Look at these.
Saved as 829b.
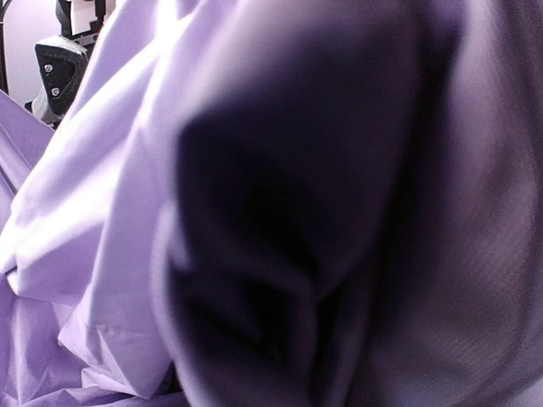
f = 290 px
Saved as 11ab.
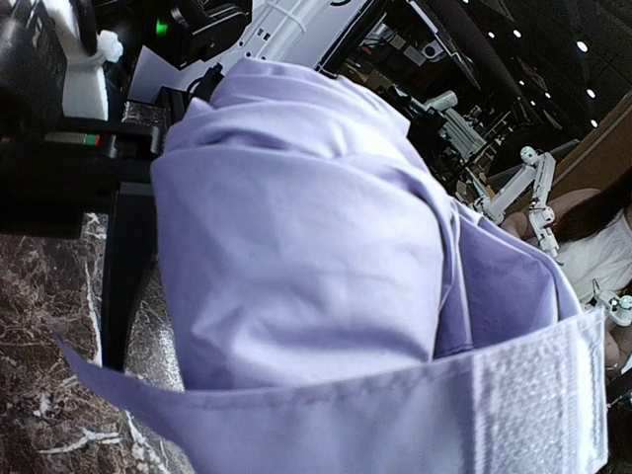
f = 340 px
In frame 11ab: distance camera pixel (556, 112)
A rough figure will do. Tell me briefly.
Roughly 4323 mm.
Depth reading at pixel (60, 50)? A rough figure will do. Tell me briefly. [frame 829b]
Maybe 158 mm.
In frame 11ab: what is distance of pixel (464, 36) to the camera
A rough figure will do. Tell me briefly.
4848 mm, roughly.
